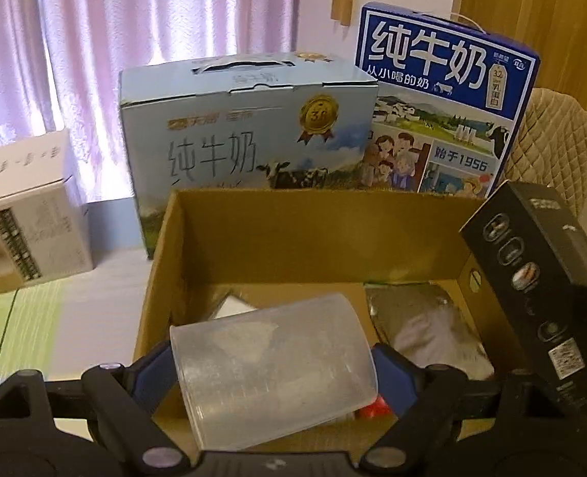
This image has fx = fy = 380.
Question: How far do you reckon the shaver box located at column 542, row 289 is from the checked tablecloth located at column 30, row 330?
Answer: I'd say 0.453 m.

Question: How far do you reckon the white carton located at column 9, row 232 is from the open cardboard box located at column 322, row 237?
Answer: I'd say 0.332 m.

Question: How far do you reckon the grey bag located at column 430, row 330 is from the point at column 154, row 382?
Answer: I'd say 0.279 m.

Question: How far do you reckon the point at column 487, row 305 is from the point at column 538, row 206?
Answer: I'd say 0.241 m.

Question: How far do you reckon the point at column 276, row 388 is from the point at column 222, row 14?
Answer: I'd say 1.246 m.

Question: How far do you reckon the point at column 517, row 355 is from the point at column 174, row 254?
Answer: I'd say 0.330 m.

